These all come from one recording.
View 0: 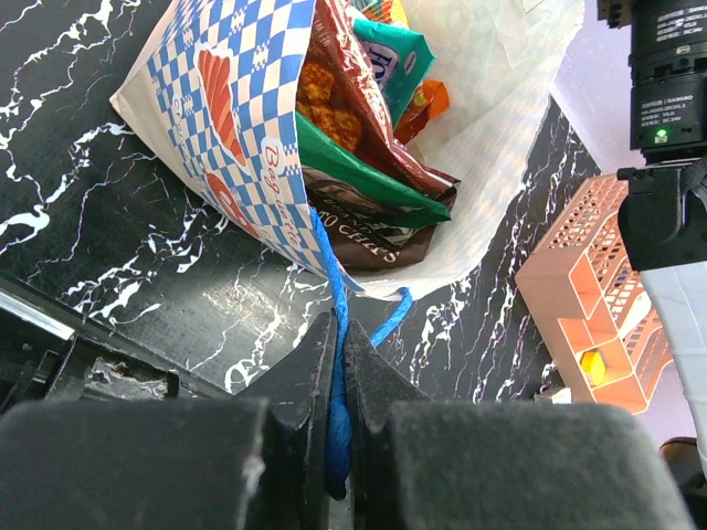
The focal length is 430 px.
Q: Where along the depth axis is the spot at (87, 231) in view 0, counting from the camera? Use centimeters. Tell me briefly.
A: 34.9 centimetres.
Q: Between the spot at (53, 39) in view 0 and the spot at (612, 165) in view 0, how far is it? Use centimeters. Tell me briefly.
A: 93.9 centimetres
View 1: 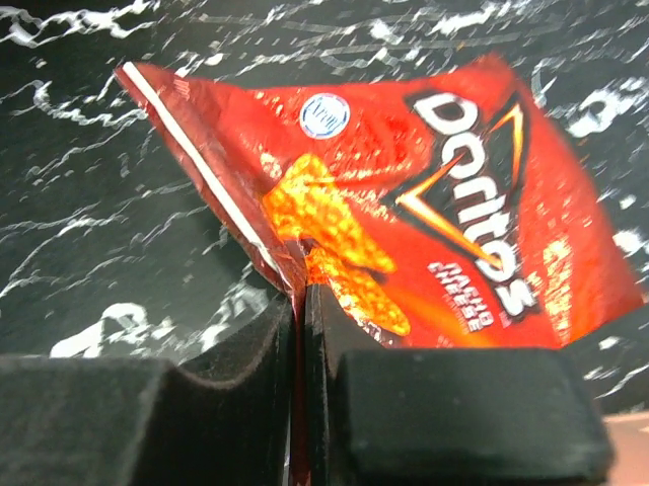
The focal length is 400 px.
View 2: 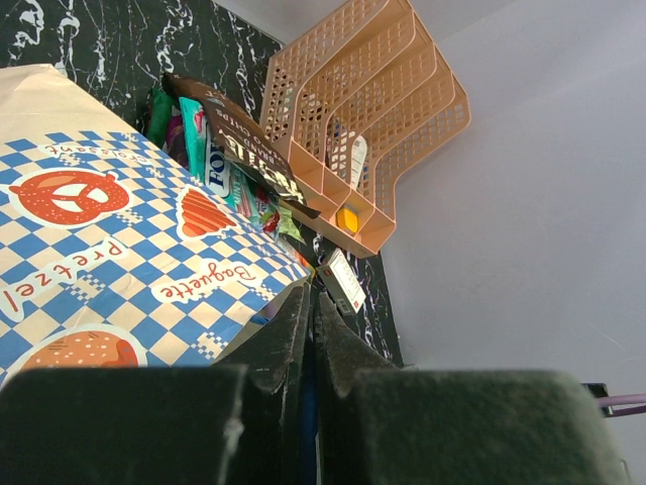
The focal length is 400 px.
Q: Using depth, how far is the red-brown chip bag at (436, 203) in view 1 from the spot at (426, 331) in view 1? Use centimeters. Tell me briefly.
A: Around 6.8 centimetres, point to point.
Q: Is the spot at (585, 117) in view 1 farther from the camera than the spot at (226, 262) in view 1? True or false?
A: True.
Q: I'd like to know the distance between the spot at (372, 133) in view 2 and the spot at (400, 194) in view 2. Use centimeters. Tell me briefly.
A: About 18.0 centimetres apart.
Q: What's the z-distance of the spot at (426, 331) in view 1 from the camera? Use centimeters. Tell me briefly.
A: About 17.9 centimetres from the camera.
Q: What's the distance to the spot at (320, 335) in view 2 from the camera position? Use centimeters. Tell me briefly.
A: Maybe 9.7 centimetres.
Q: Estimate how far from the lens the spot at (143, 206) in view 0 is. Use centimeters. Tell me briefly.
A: Maybe 37.4 centimetres.
